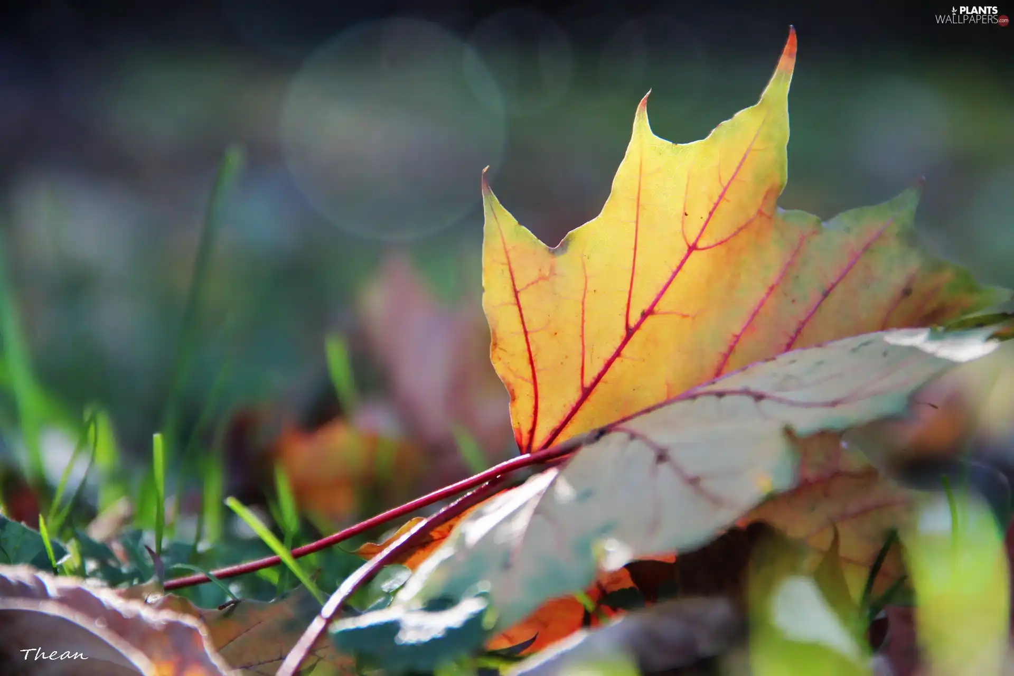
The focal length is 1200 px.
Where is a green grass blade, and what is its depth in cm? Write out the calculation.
Position in the image: (199, 286)
Edge pixels: (168, 447), (232, 146)
Size in the image = √((232 - 168)² + (447 - 146)²) = 308 px
Actual size ≈ 7.2 cm
Distance = focal length · actual size / size in the image = 1200 · 7.2 / 308 = 28.1 cm
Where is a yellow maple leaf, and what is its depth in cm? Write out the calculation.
Position in the image: (706, 296)
Edge pixels: (482, 284), (1002, 300)
Size in the image = √((1002 - 482)² + (300 - 284)²) = 520 px
Actual size ≈ 8.1 cm
Distance = focal length · actual size / size in the image = 1200 · 8.1 / 520 = 18.7 cm
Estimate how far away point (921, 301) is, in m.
0.186
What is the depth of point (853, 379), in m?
0.170
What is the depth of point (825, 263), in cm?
18.7
